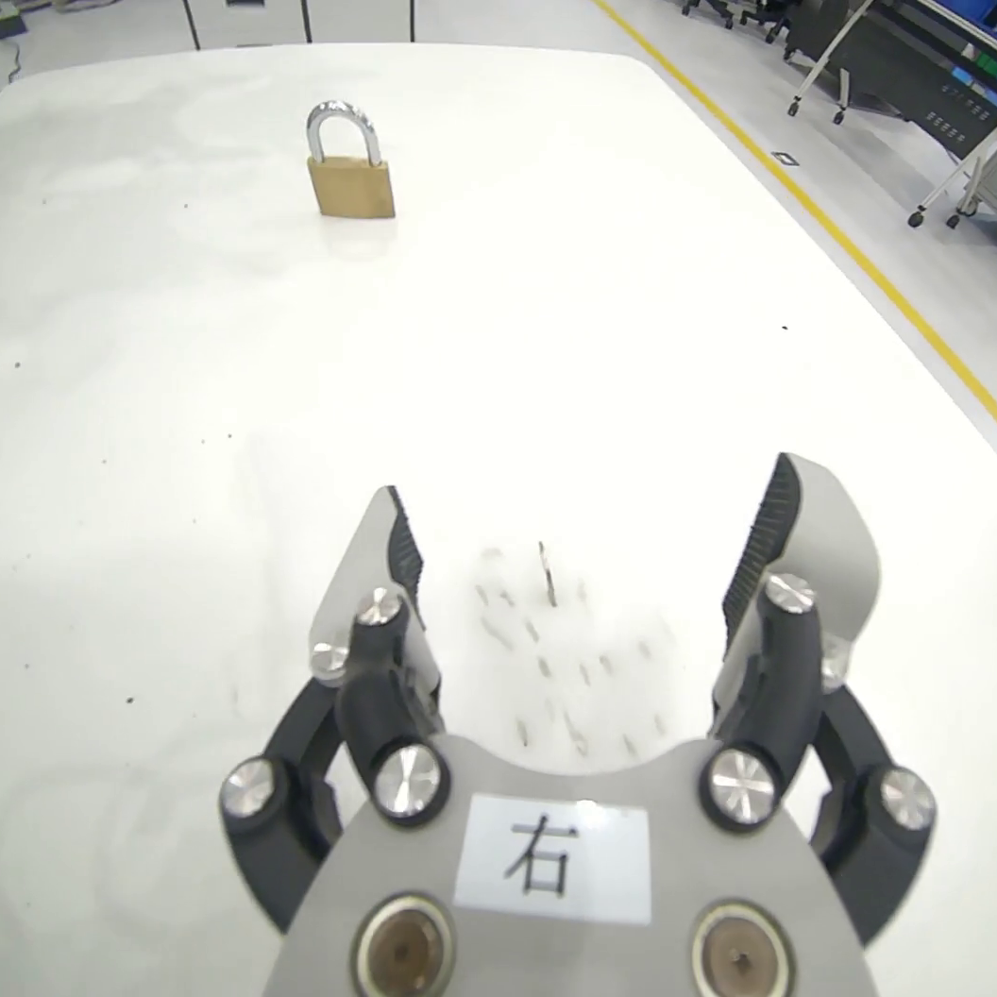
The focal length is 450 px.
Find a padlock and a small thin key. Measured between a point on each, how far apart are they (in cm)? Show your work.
Padlock: pixel (350, 185), depth ≈ 26.5 cm
Small thin key: pixel (547, 571), depth ≈ 19.0 cm
Offset in the image plane ≈ 24.7 cm
Depth offset = 26.5 - 19.0 = 7.5 cm
Distance = √(offset in the image plane² + depth offset²) = √(24.7² + 7.5²) = 25.8 cm
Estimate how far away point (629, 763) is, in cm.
16.1
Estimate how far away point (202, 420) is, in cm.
19.7
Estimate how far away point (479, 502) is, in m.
0.200
